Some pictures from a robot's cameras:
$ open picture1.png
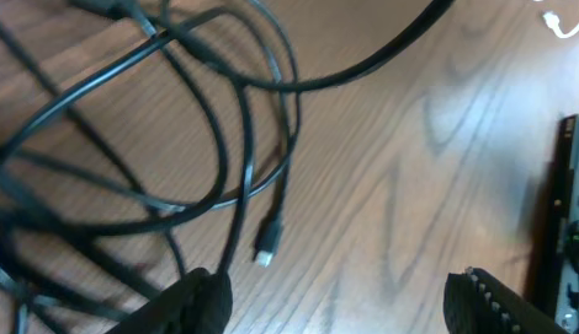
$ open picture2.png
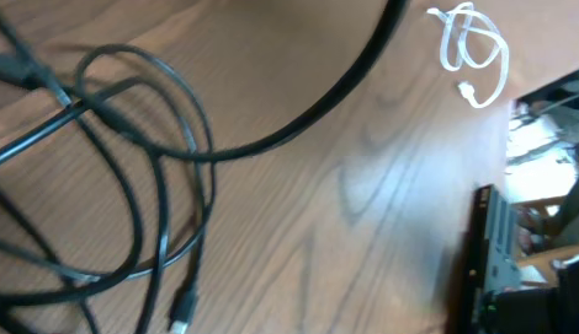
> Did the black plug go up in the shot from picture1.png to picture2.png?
no
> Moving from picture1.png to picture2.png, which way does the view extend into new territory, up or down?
up
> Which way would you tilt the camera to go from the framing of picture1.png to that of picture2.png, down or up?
up
